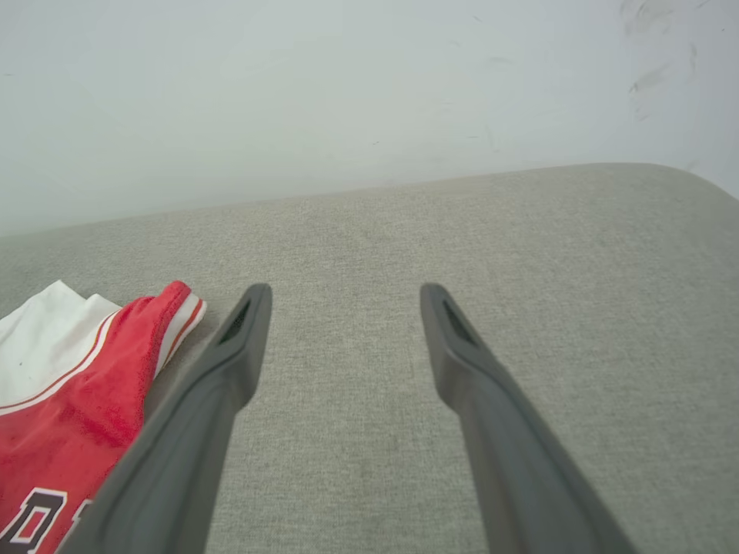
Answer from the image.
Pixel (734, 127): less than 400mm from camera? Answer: No
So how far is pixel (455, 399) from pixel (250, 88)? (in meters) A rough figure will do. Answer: Around 0.52m, point to point.
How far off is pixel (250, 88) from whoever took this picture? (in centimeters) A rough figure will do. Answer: About 49cm from the camera.
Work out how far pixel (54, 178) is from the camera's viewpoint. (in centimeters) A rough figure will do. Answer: Pixel (54, 178) sits about 55cm away.
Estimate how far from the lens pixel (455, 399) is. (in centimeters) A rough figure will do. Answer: Roughly 8cm.
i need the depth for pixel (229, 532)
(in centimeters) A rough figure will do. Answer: I'd say 18cm.
